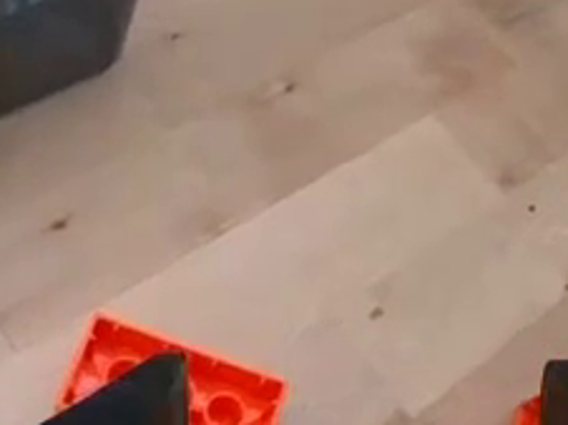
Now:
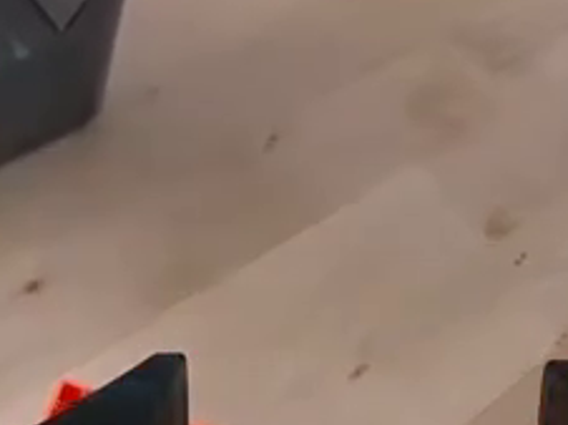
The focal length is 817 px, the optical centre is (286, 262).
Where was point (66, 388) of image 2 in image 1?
[99, 322]
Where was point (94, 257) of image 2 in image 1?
[119, 198]
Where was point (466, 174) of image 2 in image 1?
[479, 126]
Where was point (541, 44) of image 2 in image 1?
[550, 1]
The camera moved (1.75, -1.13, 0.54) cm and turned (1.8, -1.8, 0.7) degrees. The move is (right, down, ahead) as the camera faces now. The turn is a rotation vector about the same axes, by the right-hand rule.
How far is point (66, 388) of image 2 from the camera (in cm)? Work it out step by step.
Same point in image 1: (99, 322)
Lens distortion: small
Corrected for the turn = (99, 322) rotated by (-1.8, 1.8, -0.7) degrees = (126, 350)
Shift in x = 126 - 66 = 60 px
Pixels from centre = 126 - 286 = -160 px
Depth = (focal length · move right - pixels from centre · move ahead) / shift = (817 · 1.75 - (-160) · 0.54) / 60 = (1429.75 - (-86.4)) / 60 = 1516.15 / 60 = 25.3 cm
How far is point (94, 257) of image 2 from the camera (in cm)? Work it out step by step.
Same point in image 1: (119, 198)
Lens distortion: small
Corrected for the turn = (119, 198) rotated by (-1.8, 1.8, -0.7) degrees = (145, 226)
Shift in x = 145 - 94 = 51 px
Pixels from centre = 145 - 286 = -141 px
Depth = (focal length · move right - pixels from centre · move ahead) / shift = (817 · 1.75 - (-141) · 0.54) / 51 = (1429.75 - (-76.14)) / 51 = 1505.89 / 51 = 29.5 cm
